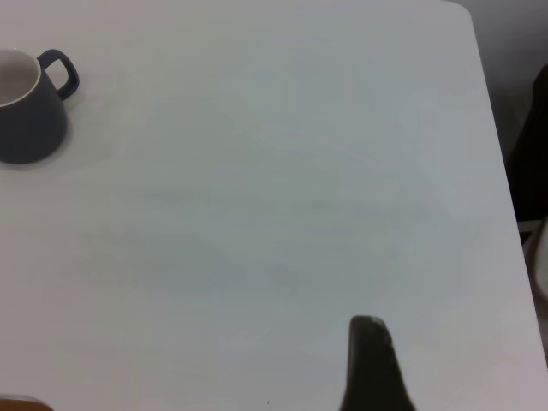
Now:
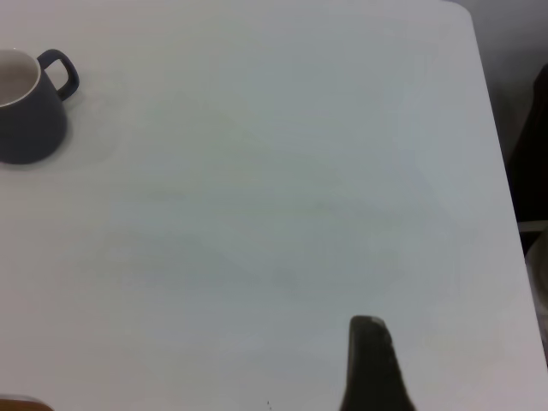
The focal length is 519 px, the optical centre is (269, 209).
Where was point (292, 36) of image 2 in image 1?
[292, 36]
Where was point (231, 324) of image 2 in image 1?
[231, 325]
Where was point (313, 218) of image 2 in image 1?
[313, 218]
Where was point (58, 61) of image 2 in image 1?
[58, 61]
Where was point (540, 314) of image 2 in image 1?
[539, 313]
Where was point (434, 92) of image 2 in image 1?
[434, 91]
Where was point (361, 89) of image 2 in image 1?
[361, 89]
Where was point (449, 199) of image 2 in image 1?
[449, 199]
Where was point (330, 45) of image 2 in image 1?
[330, 45]
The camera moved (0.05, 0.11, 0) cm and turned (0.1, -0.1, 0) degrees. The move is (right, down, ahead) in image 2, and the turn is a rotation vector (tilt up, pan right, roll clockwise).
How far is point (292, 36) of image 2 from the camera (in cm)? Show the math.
Same point in image 1: (292, 36)
Lens distortion: small
Without the rotation = (292, 36) rotated by (-0.1, 0.1, 0) degrees = (293, 37)
Shift in x = 293 - 292 = 1 px, too small to triangulate
Depth by eye ≈ 64.9 cm
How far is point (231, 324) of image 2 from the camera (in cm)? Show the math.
Same point in image 1: (231, 325)
Lens distortion: small
Without the rotation = (231, 325) rotated by (-0.1, 0.1, 0) degrees = (232, 326)
Shift in y = 326 - 324 = 2 px, too small to triangulate
Depth by eye ≈ 46.5 cm
